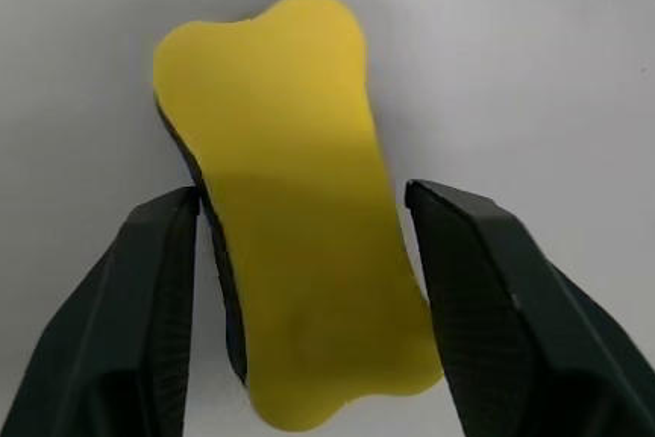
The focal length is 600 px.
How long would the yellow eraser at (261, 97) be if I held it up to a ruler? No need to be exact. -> 6 cm.
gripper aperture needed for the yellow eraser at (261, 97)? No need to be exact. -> 3 cm.
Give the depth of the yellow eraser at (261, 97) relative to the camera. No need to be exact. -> 10 cm.
